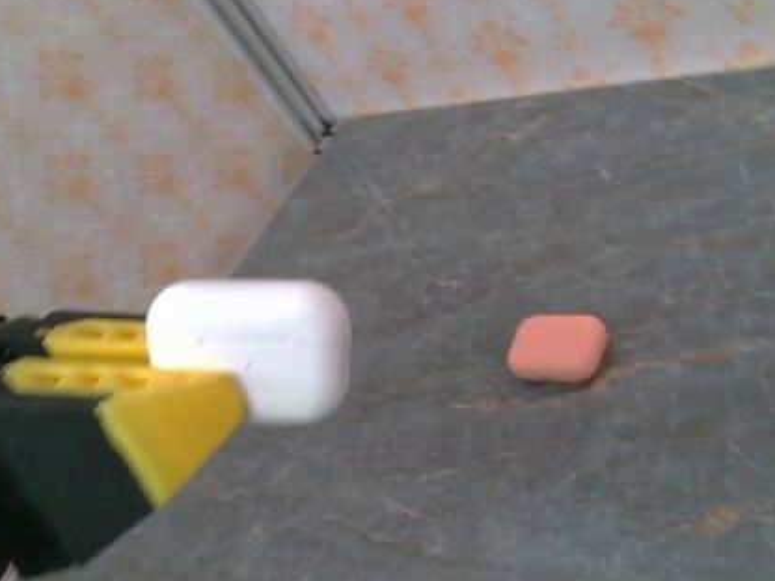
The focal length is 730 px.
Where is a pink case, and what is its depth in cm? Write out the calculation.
Pixel: (557, 349)
Edges: (509, 349), (608, 349)
Size in pixels = 608 − 509 = 99 px
Real size ≈ 6.1 cm
Distance from the camera = focal length × real size / size in pixels = 730 × 6.1 / 99 = 45.0 cm
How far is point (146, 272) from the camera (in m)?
0.779
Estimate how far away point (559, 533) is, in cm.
39.4
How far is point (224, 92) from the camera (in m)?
0.804
